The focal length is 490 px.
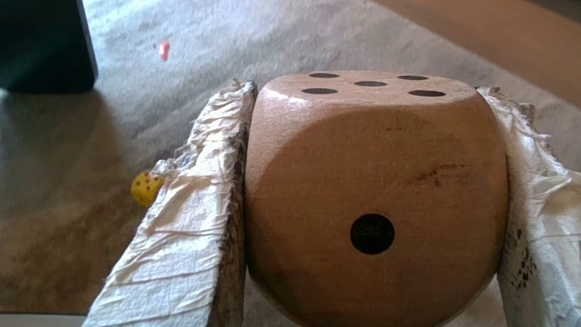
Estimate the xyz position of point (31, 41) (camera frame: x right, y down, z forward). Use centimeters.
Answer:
(-53.7, -25.5, 102.3)

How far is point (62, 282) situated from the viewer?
0.839 m

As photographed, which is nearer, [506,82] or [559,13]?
[506,82]

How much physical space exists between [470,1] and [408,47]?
299 millimetres

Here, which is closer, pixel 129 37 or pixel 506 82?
pixel 506 82

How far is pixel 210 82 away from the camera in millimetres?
1119

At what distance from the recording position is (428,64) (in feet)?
3.758

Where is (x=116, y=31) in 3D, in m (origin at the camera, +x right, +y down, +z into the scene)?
(-0.458, -0.350, 1.288)

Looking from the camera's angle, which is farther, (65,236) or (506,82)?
(506,82)

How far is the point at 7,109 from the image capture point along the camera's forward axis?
111.1 centimetres

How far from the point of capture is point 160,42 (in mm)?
1249

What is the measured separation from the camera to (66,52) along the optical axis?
104.3 cm

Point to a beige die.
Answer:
[374,204]

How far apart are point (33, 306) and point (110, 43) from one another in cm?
70.9

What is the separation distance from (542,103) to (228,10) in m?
0.842

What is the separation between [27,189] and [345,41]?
2.554 ft

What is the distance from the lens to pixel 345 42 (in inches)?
47.90

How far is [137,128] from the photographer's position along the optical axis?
3.448ft
